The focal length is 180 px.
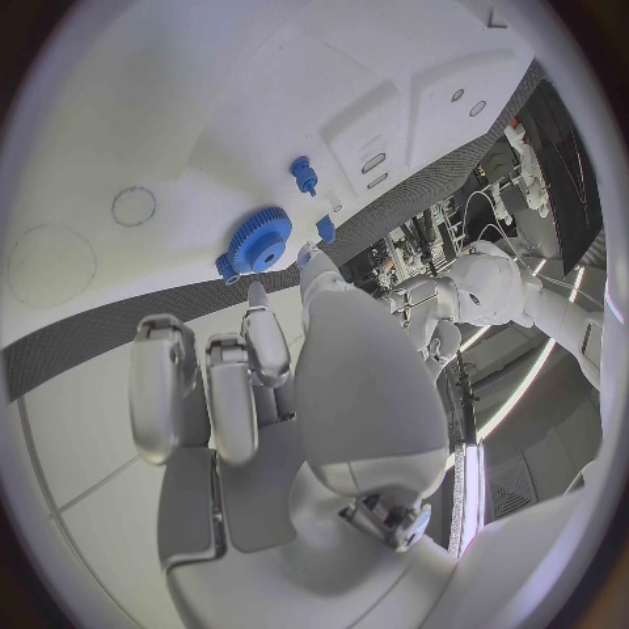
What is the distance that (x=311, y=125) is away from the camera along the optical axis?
7.8 cm

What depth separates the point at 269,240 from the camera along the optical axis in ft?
0.46

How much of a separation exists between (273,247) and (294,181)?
0.05 m

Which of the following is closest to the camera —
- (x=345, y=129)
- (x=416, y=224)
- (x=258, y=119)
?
(x=258, y=119)

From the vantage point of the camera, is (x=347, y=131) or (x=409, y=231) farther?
(x=409, y=231)

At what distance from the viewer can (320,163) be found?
0.11 m

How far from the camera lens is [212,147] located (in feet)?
0.20

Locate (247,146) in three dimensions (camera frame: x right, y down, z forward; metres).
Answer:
(-0.032, -0.069, 0.072)

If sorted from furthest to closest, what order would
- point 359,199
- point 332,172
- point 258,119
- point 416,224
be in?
point 416,224 > point 359,199 > point 332,172 > point 258,119

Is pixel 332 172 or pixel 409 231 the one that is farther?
pixel 409 231

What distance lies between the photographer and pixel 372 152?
0.389 ft

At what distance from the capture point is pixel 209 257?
14.5cm

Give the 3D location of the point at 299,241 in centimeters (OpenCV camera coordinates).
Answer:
(-1.3, -8.1, 23.8)

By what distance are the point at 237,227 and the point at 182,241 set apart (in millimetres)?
45

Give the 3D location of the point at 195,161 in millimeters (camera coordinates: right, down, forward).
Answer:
(-54, -58, 62)

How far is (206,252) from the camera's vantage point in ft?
0.44

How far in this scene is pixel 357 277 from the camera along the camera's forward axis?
1893mm

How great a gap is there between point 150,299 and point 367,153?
0.779ft

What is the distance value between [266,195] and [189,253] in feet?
0.24

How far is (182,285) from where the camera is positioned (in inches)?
6.23

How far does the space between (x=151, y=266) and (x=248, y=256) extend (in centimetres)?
8.0

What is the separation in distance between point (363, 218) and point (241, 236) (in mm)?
239

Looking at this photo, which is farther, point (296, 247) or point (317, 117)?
point (296, 247)
